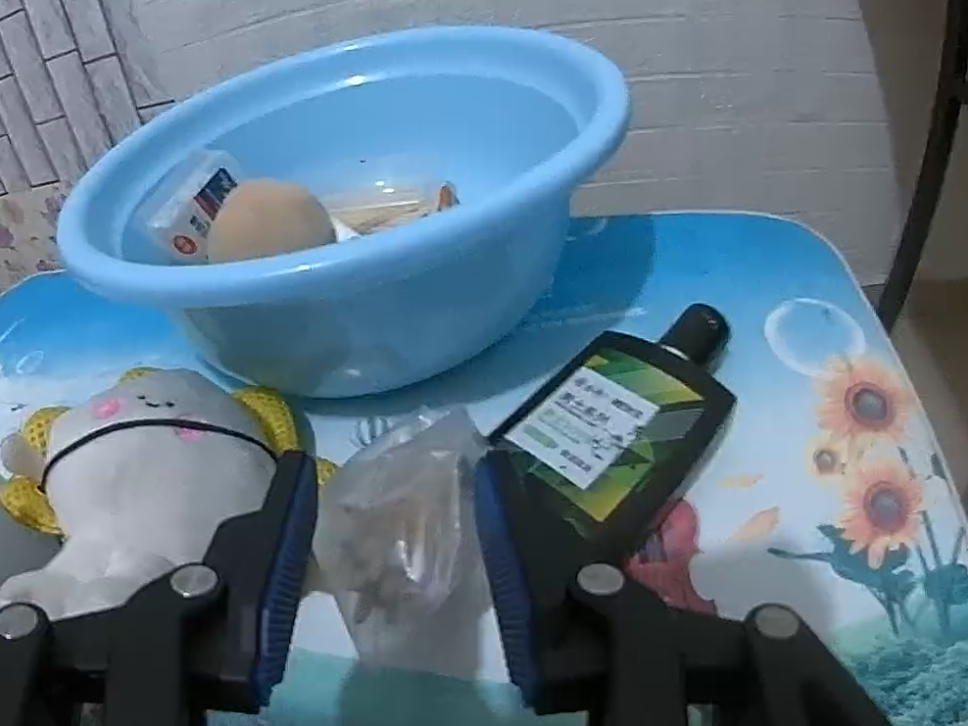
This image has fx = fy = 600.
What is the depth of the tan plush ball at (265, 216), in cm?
19.6
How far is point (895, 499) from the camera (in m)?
0.145
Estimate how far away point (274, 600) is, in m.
0.077
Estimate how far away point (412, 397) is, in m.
0.238
